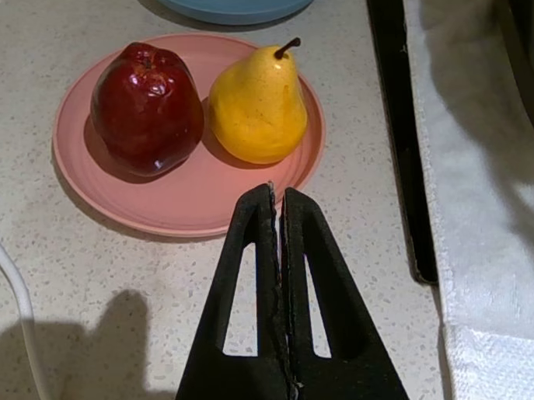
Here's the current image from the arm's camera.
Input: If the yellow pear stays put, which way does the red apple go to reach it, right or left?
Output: right
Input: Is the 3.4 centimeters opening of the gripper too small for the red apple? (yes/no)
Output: yes
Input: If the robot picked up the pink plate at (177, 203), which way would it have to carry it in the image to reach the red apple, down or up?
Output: up
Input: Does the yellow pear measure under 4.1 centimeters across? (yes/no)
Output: no
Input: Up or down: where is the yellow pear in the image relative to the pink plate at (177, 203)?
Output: up
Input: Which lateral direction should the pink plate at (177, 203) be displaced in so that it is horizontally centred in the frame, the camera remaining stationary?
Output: right
